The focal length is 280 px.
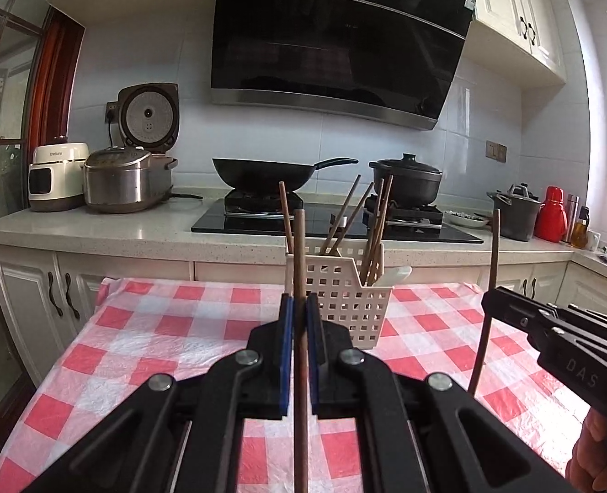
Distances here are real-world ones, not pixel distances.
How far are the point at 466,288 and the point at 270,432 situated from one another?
23.39 inches

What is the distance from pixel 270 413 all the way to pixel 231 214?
693 millimetres

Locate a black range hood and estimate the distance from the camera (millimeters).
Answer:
(338,38), 746 millimeters

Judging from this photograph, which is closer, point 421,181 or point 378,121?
point 421,181

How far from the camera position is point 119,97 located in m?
0.759

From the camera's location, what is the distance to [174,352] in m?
0.344

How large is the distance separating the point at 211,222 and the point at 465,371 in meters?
0.597

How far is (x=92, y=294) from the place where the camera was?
0.536 m

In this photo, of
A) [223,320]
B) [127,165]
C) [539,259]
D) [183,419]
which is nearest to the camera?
[183,419]

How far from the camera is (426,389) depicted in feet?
0.216

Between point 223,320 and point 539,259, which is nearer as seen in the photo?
point 223,320

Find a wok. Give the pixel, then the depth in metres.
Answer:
(265, 173), 0.694 metres

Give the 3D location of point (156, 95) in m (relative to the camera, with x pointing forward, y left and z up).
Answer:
(0.793, 0.519, 0.528)

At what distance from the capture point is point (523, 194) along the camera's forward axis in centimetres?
82.7

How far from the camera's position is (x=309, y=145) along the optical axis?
106.4 centimetres

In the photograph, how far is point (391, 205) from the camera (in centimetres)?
80.8

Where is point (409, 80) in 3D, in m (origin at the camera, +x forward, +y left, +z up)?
(0.865, -0.399, 0.611)

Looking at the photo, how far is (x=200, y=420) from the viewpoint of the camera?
0.179 ft

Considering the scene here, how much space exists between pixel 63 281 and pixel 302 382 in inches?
28.35
